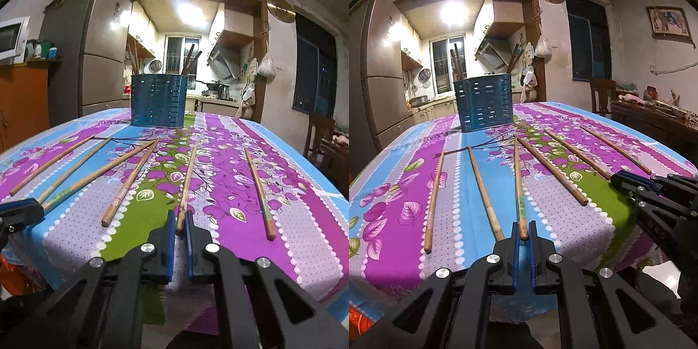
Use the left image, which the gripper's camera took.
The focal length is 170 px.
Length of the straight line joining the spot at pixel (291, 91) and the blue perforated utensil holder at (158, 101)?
161.5 cm.

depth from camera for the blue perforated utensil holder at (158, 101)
38.3 cm.

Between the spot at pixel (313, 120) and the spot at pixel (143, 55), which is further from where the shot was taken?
The spot at pixel (143, 55).

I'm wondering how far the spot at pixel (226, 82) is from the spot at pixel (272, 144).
263.4 cm.

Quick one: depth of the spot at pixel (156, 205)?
15.0 cm.

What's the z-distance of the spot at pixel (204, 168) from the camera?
22.2 cm.

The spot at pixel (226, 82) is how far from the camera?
243.0 cm.

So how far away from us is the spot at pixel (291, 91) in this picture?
120.1 cm.

